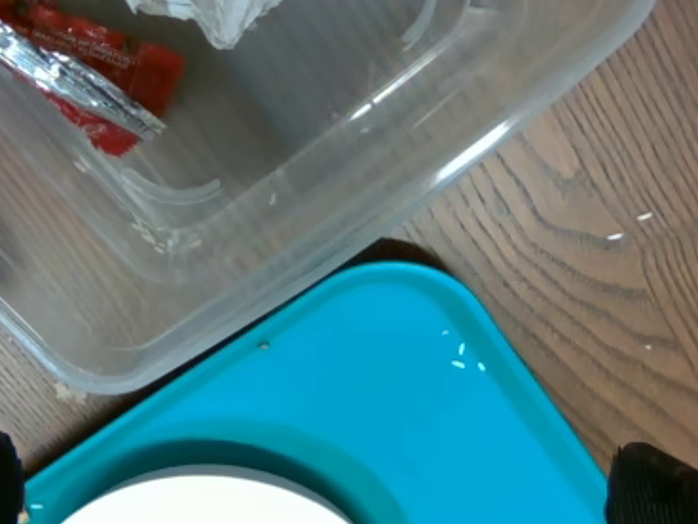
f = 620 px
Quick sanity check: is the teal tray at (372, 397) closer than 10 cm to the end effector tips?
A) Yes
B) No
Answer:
B) No
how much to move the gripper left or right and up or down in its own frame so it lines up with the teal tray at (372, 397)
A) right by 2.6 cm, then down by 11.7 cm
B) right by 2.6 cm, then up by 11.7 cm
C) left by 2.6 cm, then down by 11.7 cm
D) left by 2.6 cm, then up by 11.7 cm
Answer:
A) right by 2.6 cm, then down by 11.7 cm
